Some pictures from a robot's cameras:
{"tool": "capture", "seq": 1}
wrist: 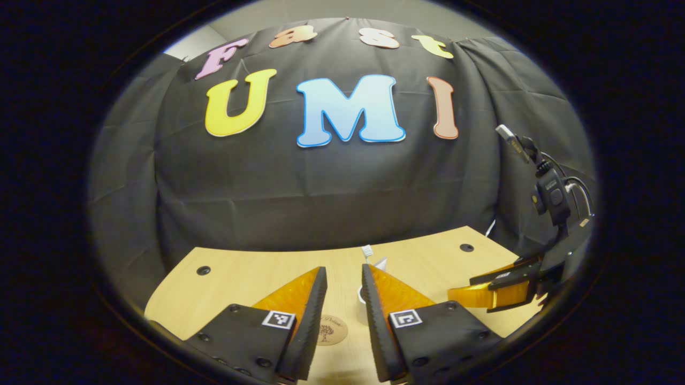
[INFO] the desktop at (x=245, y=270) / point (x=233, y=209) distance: 28.9 centimeters
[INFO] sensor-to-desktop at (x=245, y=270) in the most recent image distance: 43.7 centimeters
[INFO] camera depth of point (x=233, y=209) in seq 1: 58.8 centimeters
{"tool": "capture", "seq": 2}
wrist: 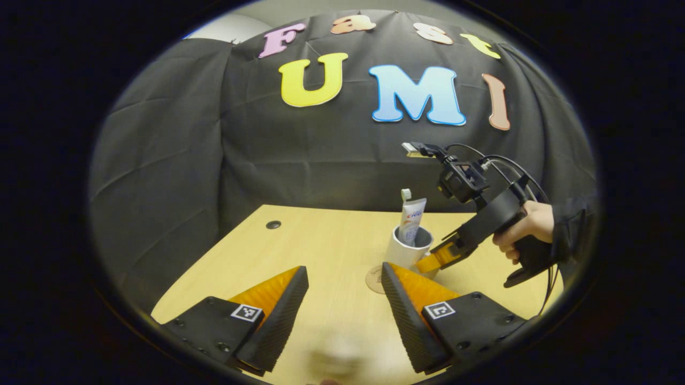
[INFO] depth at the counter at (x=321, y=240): 52.5 centimeters
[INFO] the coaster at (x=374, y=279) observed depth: 36.0 centimeters
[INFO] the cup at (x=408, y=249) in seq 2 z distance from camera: 30.5 centimeters
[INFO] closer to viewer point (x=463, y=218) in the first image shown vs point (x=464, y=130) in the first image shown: point (x=464, y=130) in the first image shown
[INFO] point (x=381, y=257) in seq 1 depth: 50.9 centimeters
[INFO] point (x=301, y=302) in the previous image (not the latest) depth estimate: 8.5 centimeters
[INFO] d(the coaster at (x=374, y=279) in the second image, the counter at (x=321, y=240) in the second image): 22.8 centimeters
